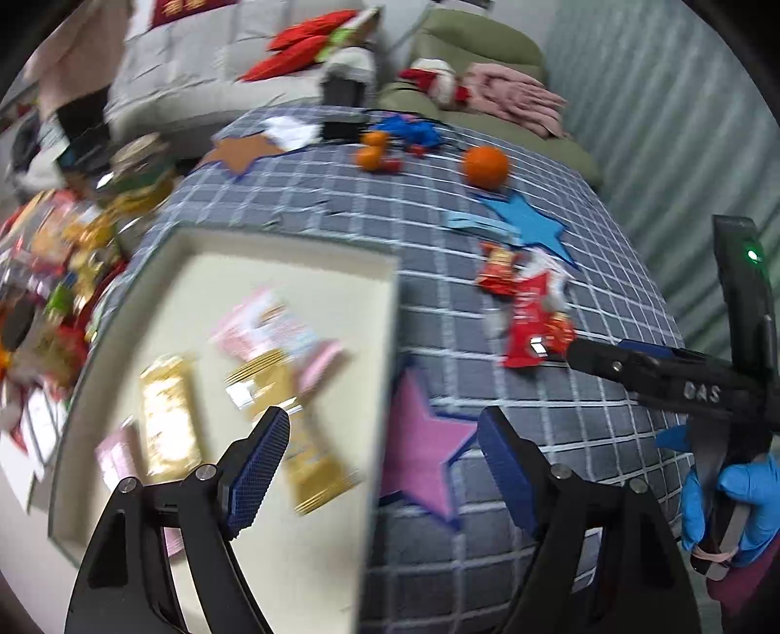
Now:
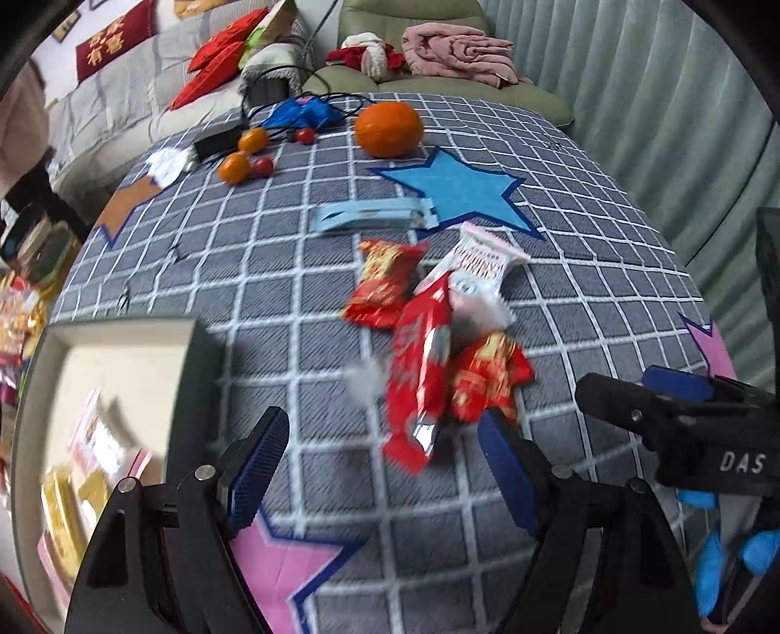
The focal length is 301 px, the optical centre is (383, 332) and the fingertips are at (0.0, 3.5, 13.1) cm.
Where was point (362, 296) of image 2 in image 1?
[494, 274]
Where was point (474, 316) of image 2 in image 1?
[549, 301]
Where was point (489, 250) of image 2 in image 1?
[553, 267]
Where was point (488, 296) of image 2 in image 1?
[556, 292]
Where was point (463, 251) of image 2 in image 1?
[540, 264]
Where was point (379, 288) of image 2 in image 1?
[504, 272]
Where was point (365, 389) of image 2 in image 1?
[491, 328]
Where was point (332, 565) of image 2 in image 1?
[472, 436]
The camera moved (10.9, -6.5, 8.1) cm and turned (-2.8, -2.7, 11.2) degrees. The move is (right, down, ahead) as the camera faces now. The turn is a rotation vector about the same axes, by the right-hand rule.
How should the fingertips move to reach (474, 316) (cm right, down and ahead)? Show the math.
In image 1: (549, 301)
Lens distortion: too large to triangulate
Estimated depth ≈ 16.2 cm
Right of the camera ≈ 5.1 cm
Down from the camera ≈ -0.9 cm
From the fingertips = (right, down, depth) - fingertips = (5.1, -0.9, 16.2) - (0.0, 3.5, 13.1) = (5.1, -4.4, 3.1) cm
Between the fingers? no
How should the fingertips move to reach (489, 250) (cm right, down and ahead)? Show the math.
In image 1: (553, 267)
Lens distortion: too large to triangulate
Estimated depth ≈ 18.6 cm
Right of the camera ≈ 7.0 cm
Down from the camera ≈ -5.5 cm
From the fingertips = (right, down, depth) - fingertips = (7.0, -5.5, 18.6) - (0.0, 3.5, 13.1) = (7.0, -9.0, 5.5) cm
Between the fingers? no
